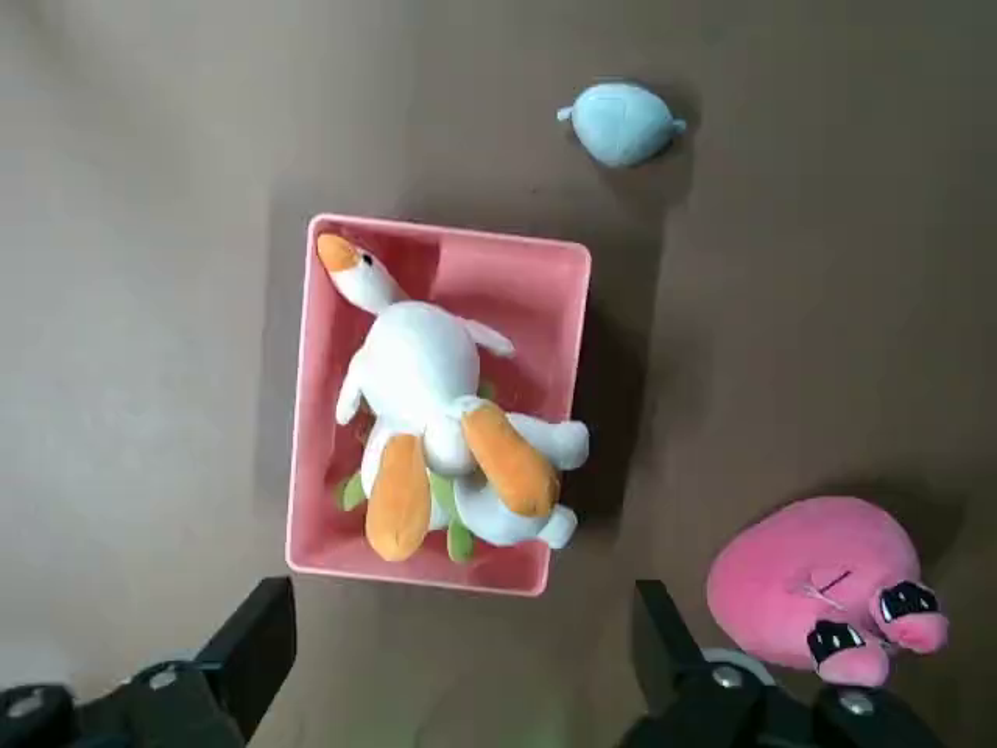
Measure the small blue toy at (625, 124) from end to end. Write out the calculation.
Physical span ~ 8.4 cm
Opposite edges: (591, 87), (653, 155)
Span in the image = sqrt((653 - 591)**2 + (155 - 87)**2) = 92 px
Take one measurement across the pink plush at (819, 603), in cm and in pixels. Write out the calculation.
Physical span ~ 19.1 cm
Opposite edges: (743, 649), (914, 547)
Span in the image = sqrt((914 - 743)**2 + (649 - 547)**2) = 199 px
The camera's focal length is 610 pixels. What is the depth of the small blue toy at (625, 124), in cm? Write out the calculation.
Distance = focal length * physical span / span in the image = 610 * 8.4 / 92 = 55.7 cm
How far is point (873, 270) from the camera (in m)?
0.613
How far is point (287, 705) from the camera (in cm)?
68.2
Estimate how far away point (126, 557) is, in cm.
65.5
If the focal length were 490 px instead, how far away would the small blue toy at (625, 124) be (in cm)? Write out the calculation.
Distance = focal length * physical span / span in the image = 490 * 8.4 / 92 = 44.7 cm
